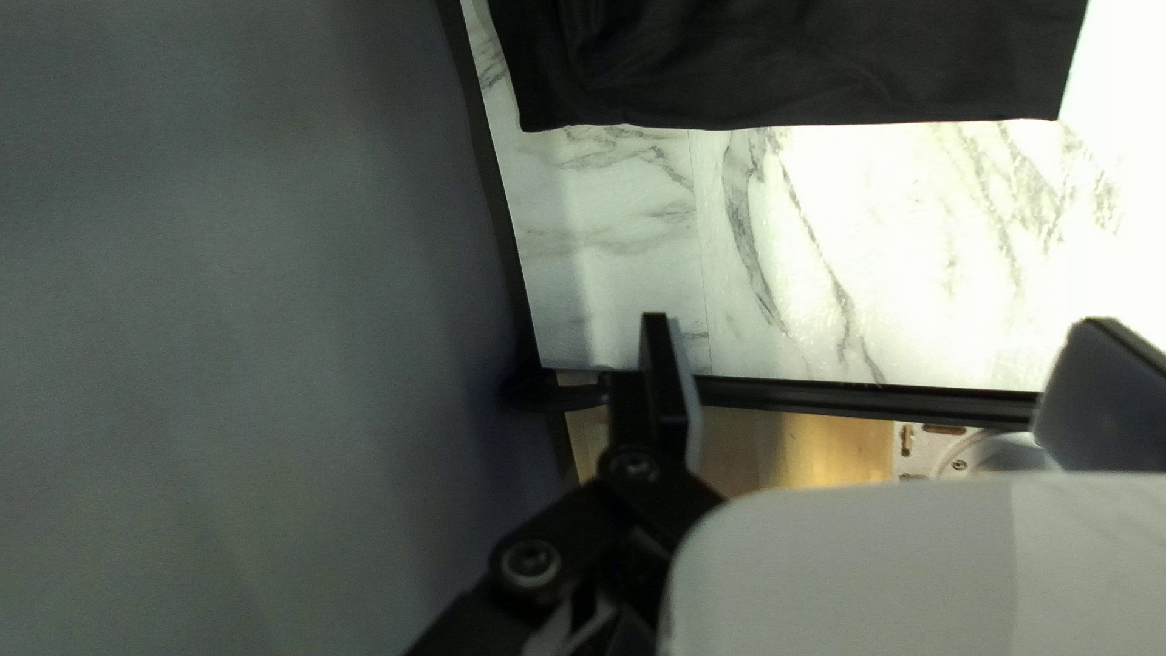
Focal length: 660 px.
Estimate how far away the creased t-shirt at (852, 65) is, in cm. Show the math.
Real span ≈ 34.0 cm
Opposite edges: (508, 65), (1069, 65)
Apparent span = 1069 − 508 = 561 px
Depth = focal length × real span / apparent span = 660 × 34.0 / 561 = 40.0 cm
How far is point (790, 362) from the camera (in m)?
0.51
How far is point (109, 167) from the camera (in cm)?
29.4
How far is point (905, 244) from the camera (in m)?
0.43
